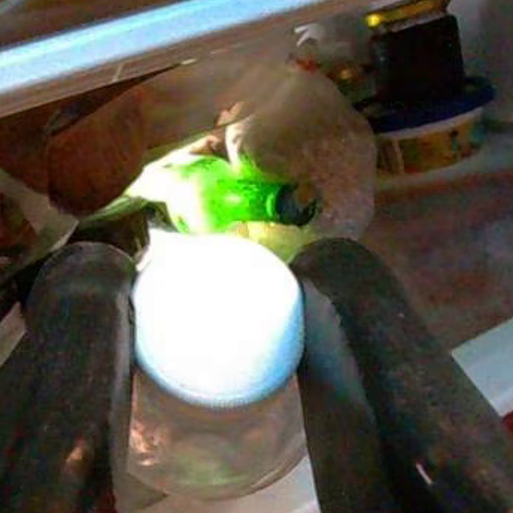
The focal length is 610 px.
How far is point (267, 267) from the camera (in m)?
0.09
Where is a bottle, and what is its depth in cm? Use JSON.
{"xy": [206, 196], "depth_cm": 45.1}
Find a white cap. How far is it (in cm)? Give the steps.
Location: (219, 325)
Endpoints: (214, 407), (221, 236)
Apparent size = √((221 - 214)² + (407 - 236)²) = 171 px
Actual size ≈ 2.5 cm
Distance from the camera = focal length · actual size / apparent size = 610 · 2.5 / 171 = 8.9 cm
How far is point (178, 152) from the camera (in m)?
0.46
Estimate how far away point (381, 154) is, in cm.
46.5
